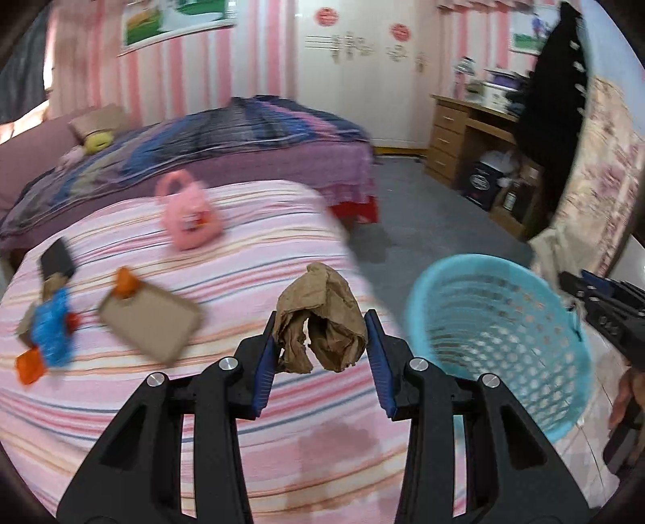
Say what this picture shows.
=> A gripper holds crumpled brown paper over a striped bed in a bedroom, with a light blue basket nearby.
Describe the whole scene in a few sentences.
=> A black two-jaw gripper holds a crumpled piece of brown paper above a bed with a pink and white striped cover, where a pink bag-like item, a tan tray-like item and some small blue and orange items lie. A light blue plastic basket stands to the right, and part of another gripper and a hand show at the right edge. Behind are a second bed with a dark blue patterned blanket, a wooden desk, white cabinet doors and pink striped walls.
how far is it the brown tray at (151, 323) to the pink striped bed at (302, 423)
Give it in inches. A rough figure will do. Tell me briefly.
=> About 7 inches apart.
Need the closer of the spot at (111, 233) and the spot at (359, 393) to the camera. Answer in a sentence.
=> The spot at (359, 393) sits closer.
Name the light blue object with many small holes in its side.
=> A plastic basket
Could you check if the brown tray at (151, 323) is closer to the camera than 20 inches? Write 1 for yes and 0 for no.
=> 1
